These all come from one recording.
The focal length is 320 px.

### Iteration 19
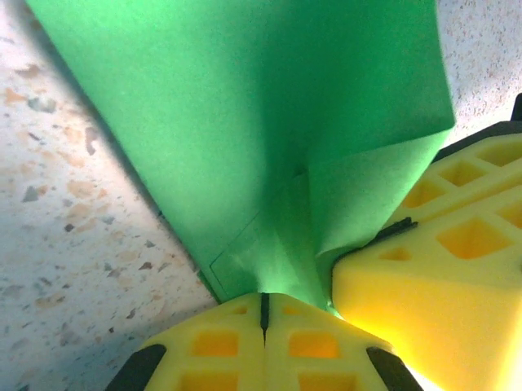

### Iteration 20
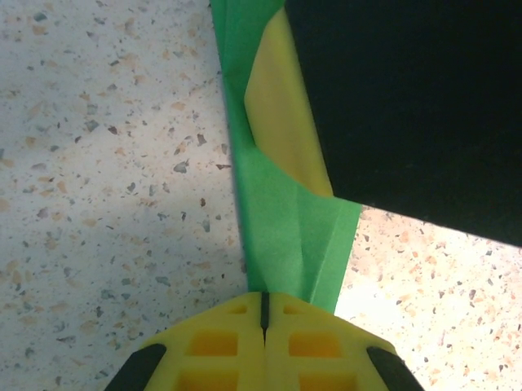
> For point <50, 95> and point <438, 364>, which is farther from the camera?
point <438, 364>
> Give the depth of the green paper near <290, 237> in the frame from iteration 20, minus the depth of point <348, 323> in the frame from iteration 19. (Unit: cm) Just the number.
2.5
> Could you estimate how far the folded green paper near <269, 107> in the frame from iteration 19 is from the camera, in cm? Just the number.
8.1
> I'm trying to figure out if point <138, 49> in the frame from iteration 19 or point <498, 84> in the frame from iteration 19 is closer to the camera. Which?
point <138, 49> in the frame from iteration 19
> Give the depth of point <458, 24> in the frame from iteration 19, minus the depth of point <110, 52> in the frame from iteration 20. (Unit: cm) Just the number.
6.5
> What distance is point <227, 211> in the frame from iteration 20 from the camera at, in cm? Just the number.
9.4
